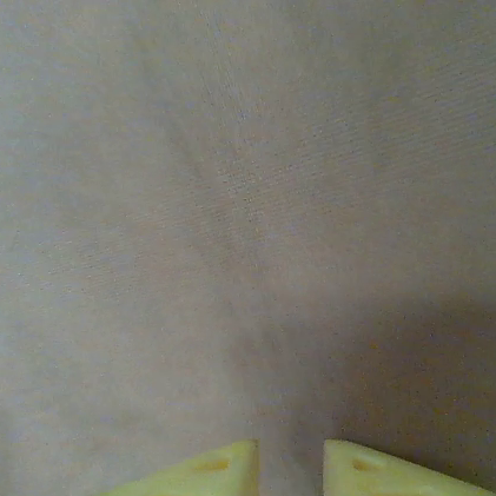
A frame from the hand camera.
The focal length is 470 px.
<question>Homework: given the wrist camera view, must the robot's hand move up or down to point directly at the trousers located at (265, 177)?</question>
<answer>Up.</answer>
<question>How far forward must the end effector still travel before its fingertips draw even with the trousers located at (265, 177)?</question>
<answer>About 18 millimeters.</answer>
